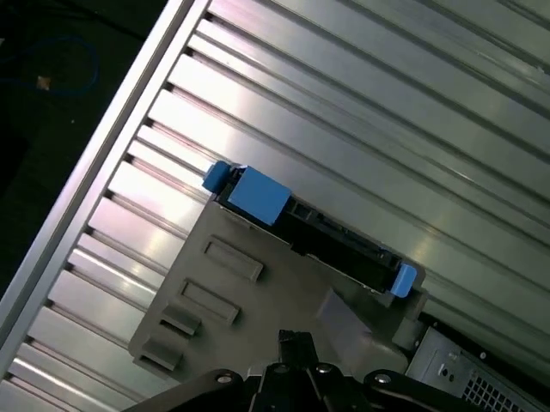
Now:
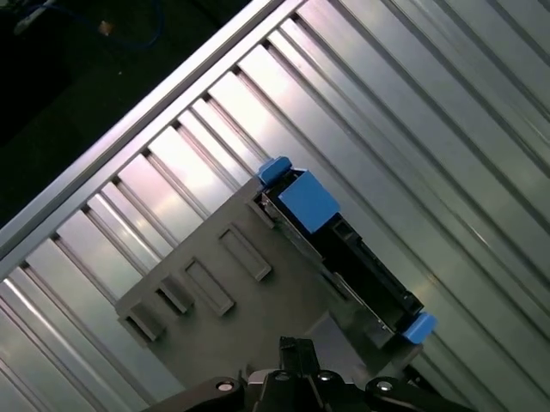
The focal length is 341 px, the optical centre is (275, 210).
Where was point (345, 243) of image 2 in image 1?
[307, 223]
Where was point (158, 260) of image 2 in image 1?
[154, 292]
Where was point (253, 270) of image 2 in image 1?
[246, 273]
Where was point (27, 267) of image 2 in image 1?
[32, 340]
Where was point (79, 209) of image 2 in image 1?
[63, 269]
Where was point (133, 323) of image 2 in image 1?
[148, 360]
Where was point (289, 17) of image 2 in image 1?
[202, 18]
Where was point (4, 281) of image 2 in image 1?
[14, 360]
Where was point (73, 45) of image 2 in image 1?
[19, 109]
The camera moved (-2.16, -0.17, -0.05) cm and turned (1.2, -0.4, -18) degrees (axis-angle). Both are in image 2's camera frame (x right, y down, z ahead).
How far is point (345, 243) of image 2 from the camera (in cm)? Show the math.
In image 1: (307, 223)
Lens distortion: small
Without the rotation = (307, 223) rotated by (-1.2, 0.4, 18) degrees = (303, 240)
Shift in x = 303 - 345 = -42 px
Pixels from centre = 303 - 275 = 28 px
Depth = (focal length × move right - pixels from centre × move ahead) / shift = (341 × (-2.16) - 28 × (-0.05)) / (-42) = (-736.56 - (-1.4)) / (-42) = -735.16 / (-42) = 17.5 cm
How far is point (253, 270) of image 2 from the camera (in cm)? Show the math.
In image 1: (246, 273)
Lens distortion: small
Without the rotation = (246, 273) rotated by (-1.2, 0.4, 18) degrees = (229, 269)
Shift in x = 229 - 253 = -24 px
Pixels from centre = 229 - 275 = -46 px
Depth = (focal length × move right - pixels from centre × move ahead) / shift = (341 × (-2.16) - (-46) × (-0.05)) / (-24) = (-736.56 - 2.3) / (-24) = -738.86 / (-24) = 30.8 cm
